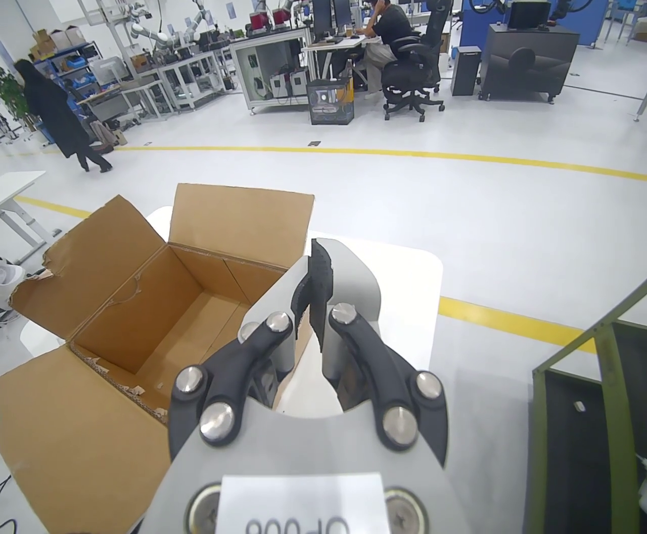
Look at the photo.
Which is the more faraway one, point (404, 59) or the box at pixel (126, 324)? point (404, 59)
how much deeper in the frame is point (370, 75) than point (401, 139)
No need to be exact. Spell it out. sixty-eight centimetres
Camera distance of point (462, 473)? No need to be exact. Spell it out. seventy-one centimetres
From the camera, how far is point (264, 98)? No need to be exact. Spell it out. three hundred forty-three centimetres
what's the real distance point (462, 473) to the box at pixel (126, 324)
No need to be exact. Spell it out. one hundred two centimetres
If I'm looking through this camera, how far away is point (270, 131)? No need to be exact. Spell it out. three hundred three centimetres
